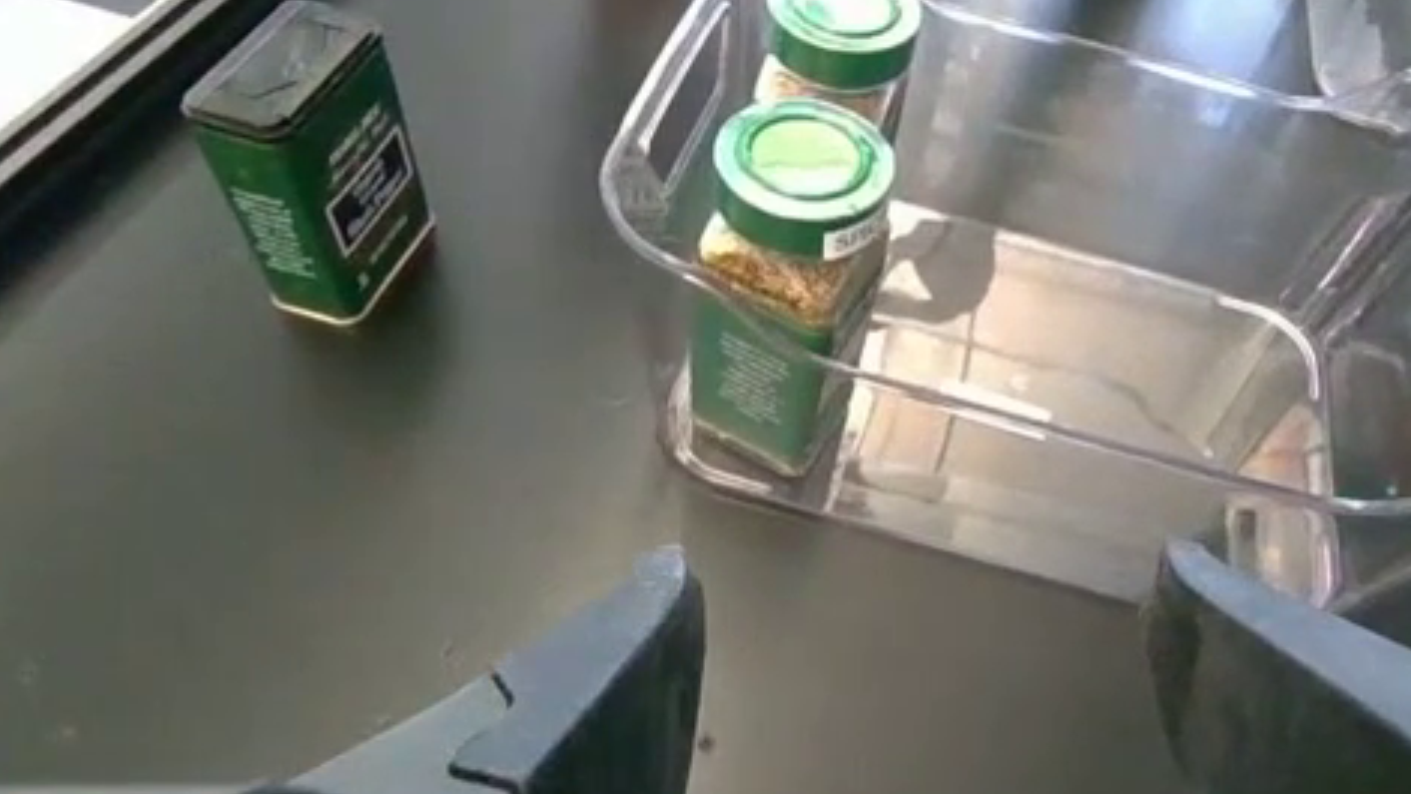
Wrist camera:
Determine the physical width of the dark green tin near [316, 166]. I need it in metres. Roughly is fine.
Approx. 0.06 m
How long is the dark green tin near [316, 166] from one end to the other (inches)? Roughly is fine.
Approx. 4 in
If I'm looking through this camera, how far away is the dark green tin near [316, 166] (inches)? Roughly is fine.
Approx. 11 in
